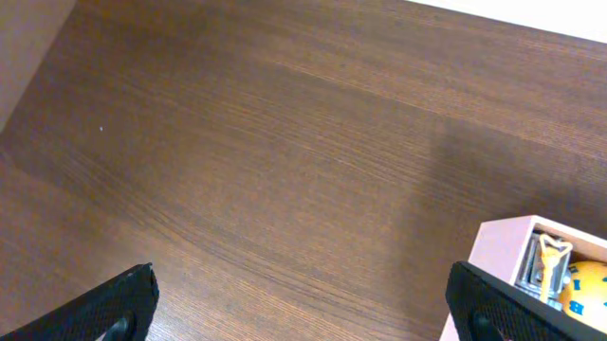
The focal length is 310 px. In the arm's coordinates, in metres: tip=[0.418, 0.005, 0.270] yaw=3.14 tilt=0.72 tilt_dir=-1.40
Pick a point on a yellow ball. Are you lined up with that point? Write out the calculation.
Yellow ball: pixel (582, 298)
Where the gripper would land if lowered vertically: (337, 257)
Gap right in the image ~ 0.217 m
Gap up in the image ~ -0.032 m
Image right, in the arm's axes = (cos(yaw), sin(yaw)) = (cos(3.14), sin(3.14)) = (-1.000, 0.002)
Image up, in the arm's axes = (-sin(yaw), cos(yaw)) = (-0.002, -1.000)
Move = gap right * image right + gap up * image up = 0.217 * (-1.000, 0.002) + (-0.032) * (-0.002, -1.000) = (-0.217, 0.032) m
Goal = tip + move = (0.418, 0.005) + (-0.217, 0.032) = (0.201, 0.037) m
Distance to move = sqrt((-0.217)**2 + 0.032**2) = 0.219 m
Lined up (within 0.02 m)? 0.219 >= 0.02, so no
